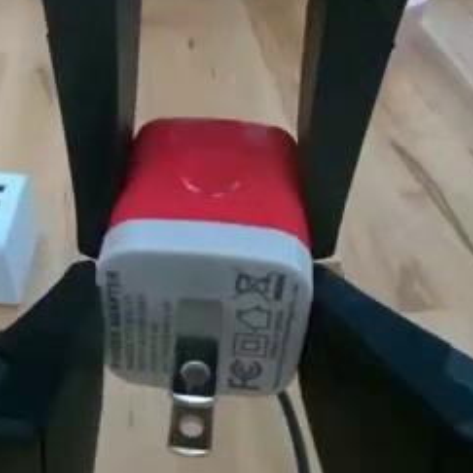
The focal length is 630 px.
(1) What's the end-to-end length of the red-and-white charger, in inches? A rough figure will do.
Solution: 2 inches
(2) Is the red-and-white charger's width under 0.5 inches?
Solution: no
